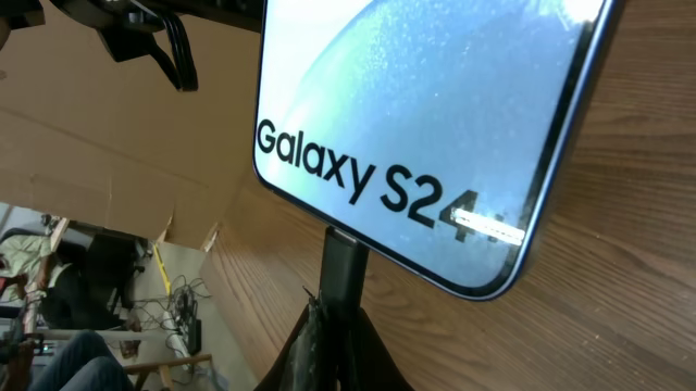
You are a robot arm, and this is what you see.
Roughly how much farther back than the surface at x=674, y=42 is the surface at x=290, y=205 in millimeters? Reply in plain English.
334 mm, approximately.
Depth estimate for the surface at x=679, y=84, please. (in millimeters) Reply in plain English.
Looks like 320 mm.
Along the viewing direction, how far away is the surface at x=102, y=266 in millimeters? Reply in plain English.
It's 3179 mm away.
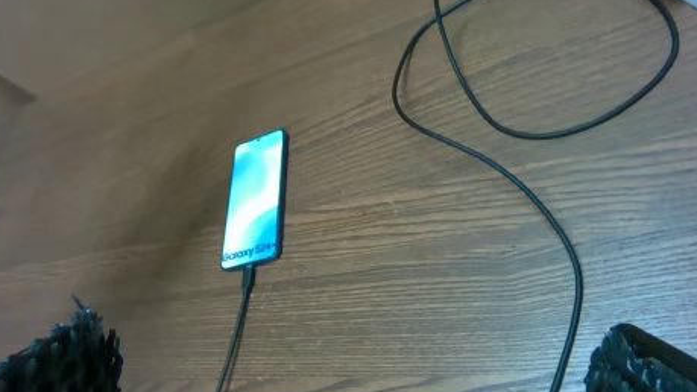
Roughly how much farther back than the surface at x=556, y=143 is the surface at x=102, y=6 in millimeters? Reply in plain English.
377 mm, approximately.
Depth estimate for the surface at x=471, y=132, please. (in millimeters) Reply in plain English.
Looks like 446 mm.
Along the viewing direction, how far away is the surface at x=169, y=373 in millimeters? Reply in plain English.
It's 517 mm away.
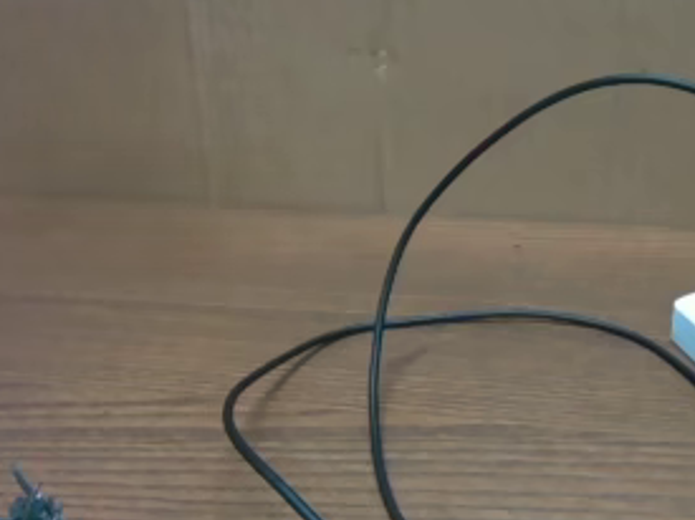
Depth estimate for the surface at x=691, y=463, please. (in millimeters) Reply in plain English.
Looks like 359 mm.
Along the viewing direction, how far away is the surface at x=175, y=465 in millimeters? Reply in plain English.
It's 402 mm away.
